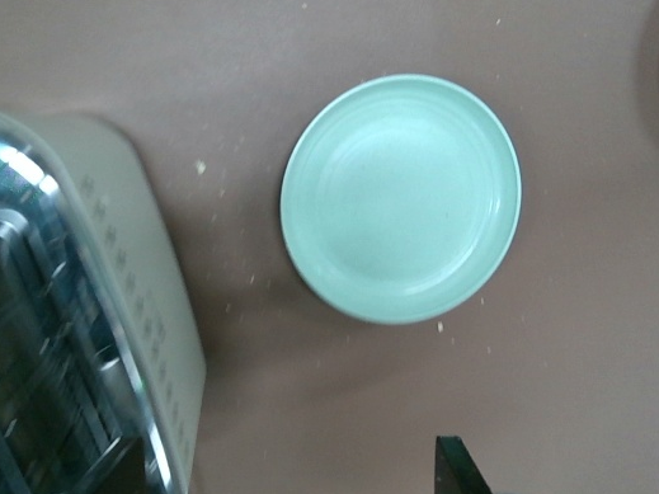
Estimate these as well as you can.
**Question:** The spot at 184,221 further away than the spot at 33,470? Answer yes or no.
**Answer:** Yes

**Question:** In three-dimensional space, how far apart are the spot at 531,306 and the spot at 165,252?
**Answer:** Approximately 33.4 cm

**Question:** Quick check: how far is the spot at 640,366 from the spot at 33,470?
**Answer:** Approximately 54.1 cm

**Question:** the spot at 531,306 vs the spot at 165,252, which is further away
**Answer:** The spot at 531,306

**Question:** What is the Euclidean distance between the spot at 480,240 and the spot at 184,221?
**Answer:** Approximately 24.9 cm

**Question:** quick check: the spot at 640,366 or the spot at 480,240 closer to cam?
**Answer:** The spot at 480,240

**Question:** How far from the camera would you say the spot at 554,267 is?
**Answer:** Approximately 46.1 cm

